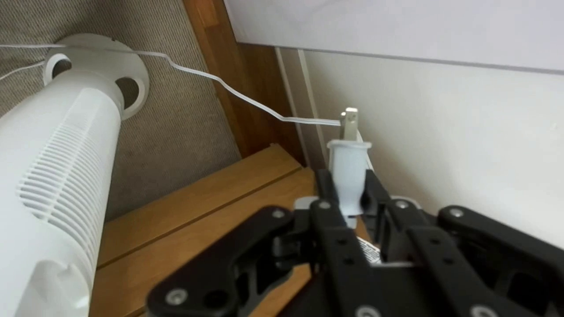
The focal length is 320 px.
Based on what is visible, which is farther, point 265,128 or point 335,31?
point 265,128

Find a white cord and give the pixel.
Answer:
(246, 99)

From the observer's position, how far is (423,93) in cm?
58.6

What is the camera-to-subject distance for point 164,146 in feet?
3.670

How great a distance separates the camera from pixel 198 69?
1079 millimetres

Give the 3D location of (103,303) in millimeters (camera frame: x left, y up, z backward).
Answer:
(418, -332, -744)

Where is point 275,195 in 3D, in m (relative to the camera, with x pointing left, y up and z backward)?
(0.027, -0.100, -0.896)

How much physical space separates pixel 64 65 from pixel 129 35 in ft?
0.648

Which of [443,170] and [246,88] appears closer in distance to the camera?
[443,170]

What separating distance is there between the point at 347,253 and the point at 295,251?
1.35 inches

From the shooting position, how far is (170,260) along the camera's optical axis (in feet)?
2.612

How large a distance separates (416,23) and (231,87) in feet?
2.651

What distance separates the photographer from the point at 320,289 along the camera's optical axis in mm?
86

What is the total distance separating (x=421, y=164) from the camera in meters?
0.685

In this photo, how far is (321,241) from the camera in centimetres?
9.7

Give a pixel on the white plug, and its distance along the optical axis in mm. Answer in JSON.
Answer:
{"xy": [350, 180], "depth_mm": 152}

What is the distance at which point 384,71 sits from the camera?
65.3 cm

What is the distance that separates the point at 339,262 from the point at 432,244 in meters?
0.030

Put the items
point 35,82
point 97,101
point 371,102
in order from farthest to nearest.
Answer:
point 35,82
point 371,102
point 97,101
